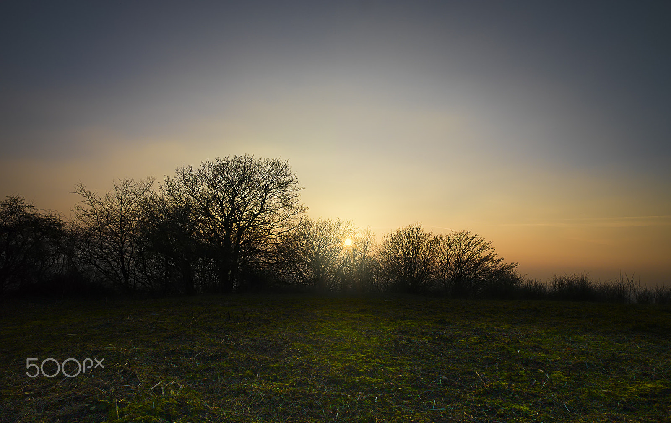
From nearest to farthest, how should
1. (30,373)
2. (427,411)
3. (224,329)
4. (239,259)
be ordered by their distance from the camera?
(427,411), (30,373), (224,329), (239,259)

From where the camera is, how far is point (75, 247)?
1198 centimetres

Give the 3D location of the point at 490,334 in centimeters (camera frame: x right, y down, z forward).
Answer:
(229, 182, 509)

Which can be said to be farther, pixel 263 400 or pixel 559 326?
pixel 559 326

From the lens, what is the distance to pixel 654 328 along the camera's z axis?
561cm

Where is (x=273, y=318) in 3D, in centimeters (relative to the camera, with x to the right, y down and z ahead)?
(-117, 202, 649)

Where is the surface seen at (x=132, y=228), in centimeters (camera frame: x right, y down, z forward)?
(-815, 69, 1383)

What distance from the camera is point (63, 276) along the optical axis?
10.0 m

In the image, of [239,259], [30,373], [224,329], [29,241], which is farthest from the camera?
[239,259]

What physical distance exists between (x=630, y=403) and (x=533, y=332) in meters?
2.36

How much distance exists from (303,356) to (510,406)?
88.4 inches

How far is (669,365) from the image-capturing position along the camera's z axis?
153 inches

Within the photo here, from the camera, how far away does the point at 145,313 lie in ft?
22.7

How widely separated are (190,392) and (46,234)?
31.0 feet

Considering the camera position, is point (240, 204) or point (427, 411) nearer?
point (427, 411)

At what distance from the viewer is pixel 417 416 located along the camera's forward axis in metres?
2.80

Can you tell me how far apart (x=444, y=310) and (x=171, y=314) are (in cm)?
570

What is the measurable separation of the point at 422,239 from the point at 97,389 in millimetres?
17419

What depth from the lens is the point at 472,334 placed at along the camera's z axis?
16.8ft

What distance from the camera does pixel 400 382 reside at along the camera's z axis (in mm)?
3424

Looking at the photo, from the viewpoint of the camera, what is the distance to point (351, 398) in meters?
3.11

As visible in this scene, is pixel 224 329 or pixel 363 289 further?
pixel 363 289

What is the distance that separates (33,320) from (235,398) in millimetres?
5592
